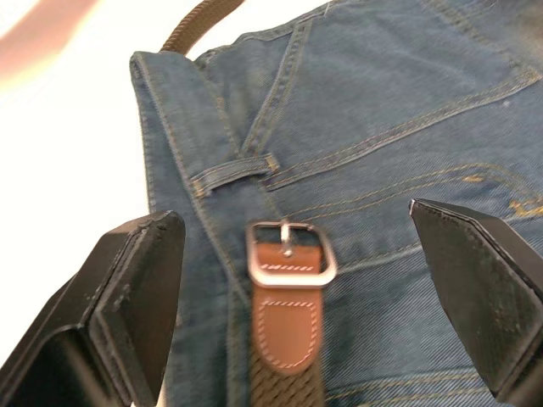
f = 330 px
width of the buckle seen at (268, 280) (cm):
4.1
